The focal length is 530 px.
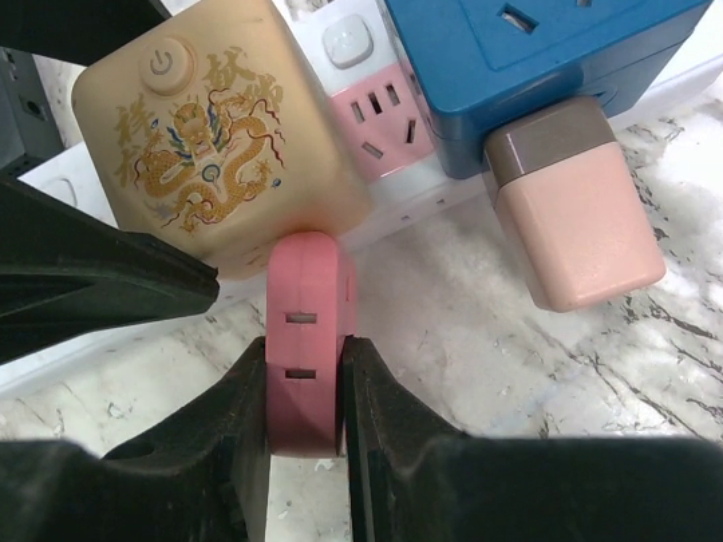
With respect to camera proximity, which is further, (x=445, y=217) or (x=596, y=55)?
(x=445, y=217)

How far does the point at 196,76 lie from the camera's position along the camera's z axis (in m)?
0.120

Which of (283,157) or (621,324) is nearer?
(283,157)

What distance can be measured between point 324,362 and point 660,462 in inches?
3.53

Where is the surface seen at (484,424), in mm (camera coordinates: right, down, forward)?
(43, 54, 185)

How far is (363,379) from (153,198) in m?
0.063

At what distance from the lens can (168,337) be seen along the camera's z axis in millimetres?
216

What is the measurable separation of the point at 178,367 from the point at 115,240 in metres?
0.133

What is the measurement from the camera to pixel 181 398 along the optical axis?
212mm

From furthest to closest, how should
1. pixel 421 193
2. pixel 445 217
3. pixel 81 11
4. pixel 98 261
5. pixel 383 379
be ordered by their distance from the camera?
pixel 445 217
pixel 421 193
pixel 81 11
pixel 383 379
pixel 98 261

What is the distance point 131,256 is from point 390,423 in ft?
0.183

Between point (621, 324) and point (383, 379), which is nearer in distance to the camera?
point (383, 379)

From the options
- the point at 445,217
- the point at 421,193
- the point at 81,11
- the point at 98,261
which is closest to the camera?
the point at 98,261

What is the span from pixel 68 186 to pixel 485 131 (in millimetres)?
160

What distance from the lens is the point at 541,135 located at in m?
0.117

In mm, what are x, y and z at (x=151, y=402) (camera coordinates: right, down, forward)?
(-88, 55, 215)

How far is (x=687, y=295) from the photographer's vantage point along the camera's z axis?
17.5 centimetres

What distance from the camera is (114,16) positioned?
5.21 inches

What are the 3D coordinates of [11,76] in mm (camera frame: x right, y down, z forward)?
(-156, -87, 227)

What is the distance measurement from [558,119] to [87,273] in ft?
0.329

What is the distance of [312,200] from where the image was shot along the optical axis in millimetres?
118

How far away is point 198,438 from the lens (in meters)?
0.079

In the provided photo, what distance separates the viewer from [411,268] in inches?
7.72
